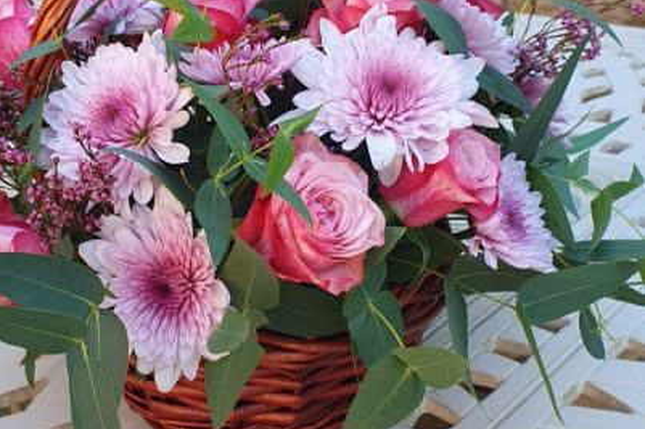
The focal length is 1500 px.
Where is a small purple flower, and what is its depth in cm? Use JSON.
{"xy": [245, 65], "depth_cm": 61.7}
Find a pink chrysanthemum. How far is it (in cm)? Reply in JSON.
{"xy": [388, 92], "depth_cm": 61.1}
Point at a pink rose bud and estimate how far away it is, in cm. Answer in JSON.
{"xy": [330, 224], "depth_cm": 59.5}
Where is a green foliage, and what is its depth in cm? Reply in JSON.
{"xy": [37, 281], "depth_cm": 59.6}
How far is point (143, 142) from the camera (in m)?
0.617
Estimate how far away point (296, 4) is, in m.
0.711
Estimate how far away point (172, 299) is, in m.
0.613
